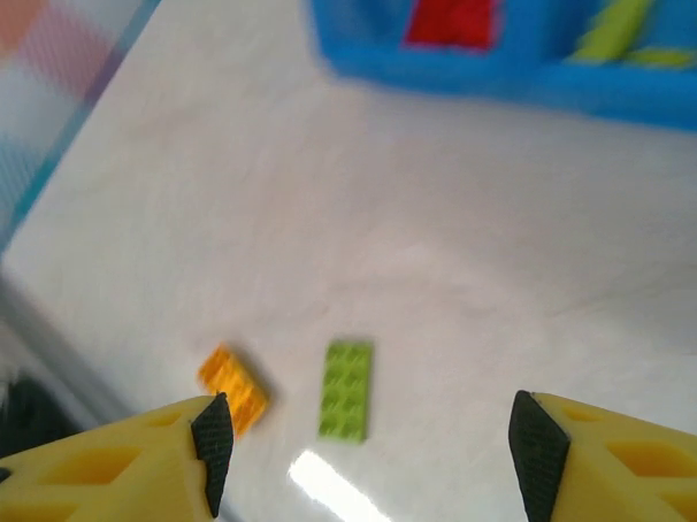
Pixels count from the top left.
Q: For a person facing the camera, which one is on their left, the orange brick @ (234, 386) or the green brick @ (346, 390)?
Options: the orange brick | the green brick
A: the green brick
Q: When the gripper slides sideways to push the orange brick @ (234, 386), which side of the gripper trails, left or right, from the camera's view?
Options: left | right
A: right
